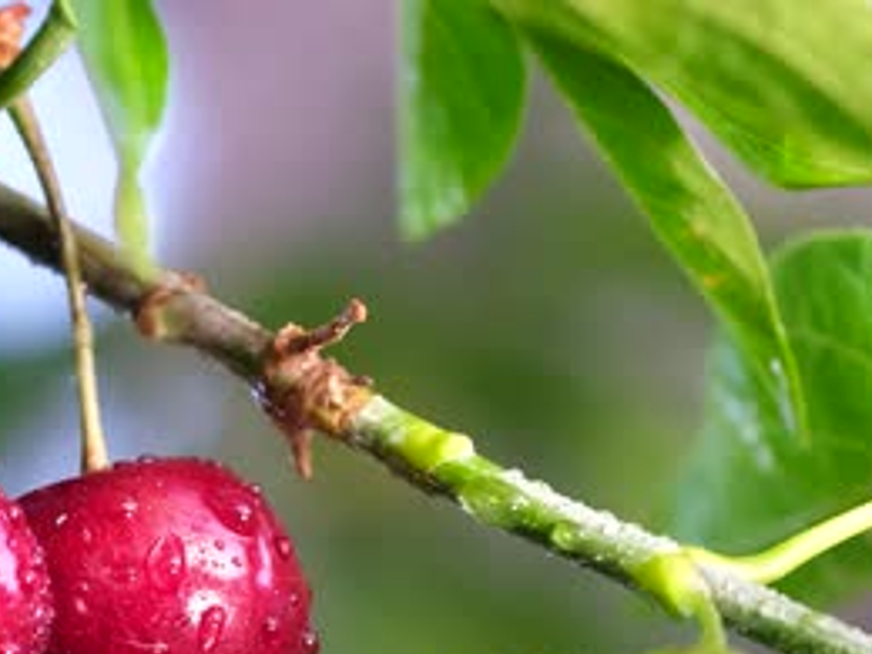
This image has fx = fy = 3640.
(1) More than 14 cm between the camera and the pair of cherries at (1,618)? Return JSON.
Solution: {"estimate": true}
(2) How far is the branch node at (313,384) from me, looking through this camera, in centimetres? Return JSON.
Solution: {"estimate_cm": 21.3}
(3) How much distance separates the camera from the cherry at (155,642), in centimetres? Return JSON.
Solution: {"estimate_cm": 21.1}
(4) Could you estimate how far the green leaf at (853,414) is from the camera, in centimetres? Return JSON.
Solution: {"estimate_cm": 23.9}
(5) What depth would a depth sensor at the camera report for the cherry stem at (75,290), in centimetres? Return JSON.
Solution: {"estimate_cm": 21.6}
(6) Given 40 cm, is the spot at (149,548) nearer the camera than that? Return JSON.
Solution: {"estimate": true}
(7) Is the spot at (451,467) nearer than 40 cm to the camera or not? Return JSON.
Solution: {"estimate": true}
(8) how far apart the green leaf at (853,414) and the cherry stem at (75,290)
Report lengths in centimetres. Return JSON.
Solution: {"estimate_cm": 5.4}
